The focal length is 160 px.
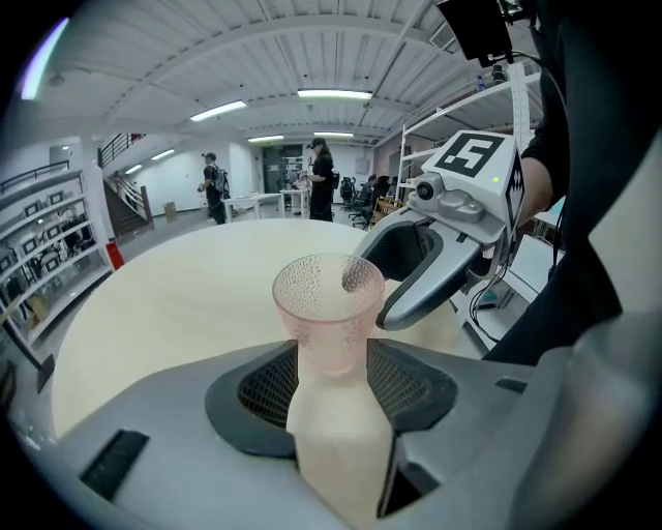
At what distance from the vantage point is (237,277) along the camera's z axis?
0.336 meters

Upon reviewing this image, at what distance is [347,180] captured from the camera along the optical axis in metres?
4.837

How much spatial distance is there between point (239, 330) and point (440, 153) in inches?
13.51

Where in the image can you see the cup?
[329,312]

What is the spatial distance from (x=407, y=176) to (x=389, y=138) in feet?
9.099

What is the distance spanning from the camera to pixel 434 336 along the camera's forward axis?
0.210 m

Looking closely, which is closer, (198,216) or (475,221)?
(475,221)

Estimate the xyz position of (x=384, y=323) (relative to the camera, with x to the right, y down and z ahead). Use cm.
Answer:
(3.6, 4.1, 10.1)

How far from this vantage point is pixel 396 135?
3.546 metres

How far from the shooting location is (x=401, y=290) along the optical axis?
10.5 centimetres

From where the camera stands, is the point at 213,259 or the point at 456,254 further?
the point at 213,259

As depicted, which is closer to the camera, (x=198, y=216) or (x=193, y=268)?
(x=193, y=268)

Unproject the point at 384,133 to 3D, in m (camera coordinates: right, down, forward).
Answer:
(1.722, -4.329, 4.139)

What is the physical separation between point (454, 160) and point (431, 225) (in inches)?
2.40

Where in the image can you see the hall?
(322, 181)

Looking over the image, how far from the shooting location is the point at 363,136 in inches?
175.40

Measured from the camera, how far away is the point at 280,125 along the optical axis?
397.9cm

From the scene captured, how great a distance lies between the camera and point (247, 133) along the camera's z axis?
3.998 m

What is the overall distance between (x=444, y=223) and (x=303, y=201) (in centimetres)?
400.8
